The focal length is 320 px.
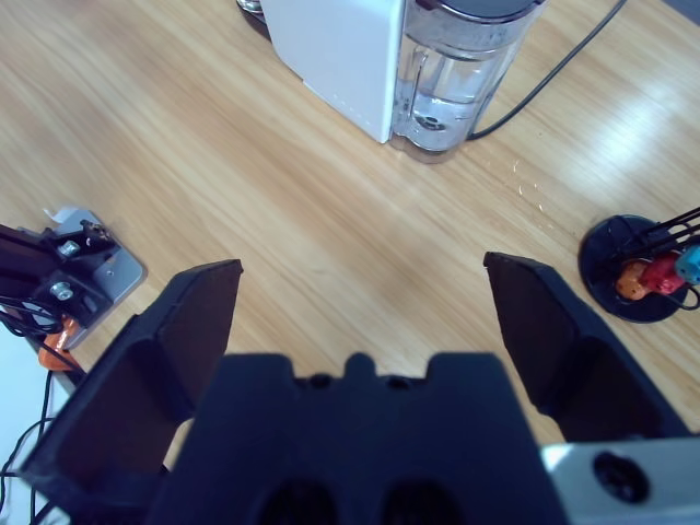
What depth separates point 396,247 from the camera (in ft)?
1.107

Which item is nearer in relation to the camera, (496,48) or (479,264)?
(496,48)

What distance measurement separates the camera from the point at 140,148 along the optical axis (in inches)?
14.41

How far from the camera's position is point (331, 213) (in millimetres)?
347

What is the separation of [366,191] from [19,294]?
0.330 m

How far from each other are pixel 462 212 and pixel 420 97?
0.122m

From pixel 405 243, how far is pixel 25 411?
0.418 m

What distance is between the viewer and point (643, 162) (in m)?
0.353

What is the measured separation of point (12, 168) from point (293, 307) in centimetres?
37.7

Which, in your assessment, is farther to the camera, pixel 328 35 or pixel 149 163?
pixel 149 163

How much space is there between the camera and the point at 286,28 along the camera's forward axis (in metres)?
0.325

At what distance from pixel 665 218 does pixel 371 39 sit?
0.351 meters

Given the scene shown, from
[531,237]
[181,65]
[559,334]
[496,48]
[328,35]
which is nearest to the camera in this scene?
[559,334]

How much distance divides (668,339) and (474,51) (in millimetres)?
327

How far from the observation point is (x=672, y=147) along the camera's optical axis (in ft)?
1.170

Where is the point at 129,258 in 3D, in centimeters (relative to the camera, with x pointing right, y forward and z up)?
(-23.4, 33.0, 2.0)

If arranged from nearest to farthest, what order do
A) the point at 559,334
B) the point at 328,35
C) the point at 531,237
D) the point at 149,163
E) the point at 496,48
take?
the point at 559,334, the point at 496,48, the point at 328,35, the point at 531,237, the point at 149,163

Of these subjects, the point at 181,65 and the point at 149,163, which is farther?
the point at 181,65

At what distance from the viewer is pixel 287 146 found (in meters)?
0.364

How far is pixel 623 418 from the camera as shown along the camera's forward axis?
64mm

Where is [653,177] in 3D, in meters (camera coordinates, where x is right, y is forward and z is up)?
(0.323, 0.349, 0.110)

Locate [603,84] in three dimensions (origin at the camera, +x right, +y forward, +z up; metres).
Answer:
(0.287, 0.374, 0.227)

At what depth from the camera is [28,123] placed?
0.377m
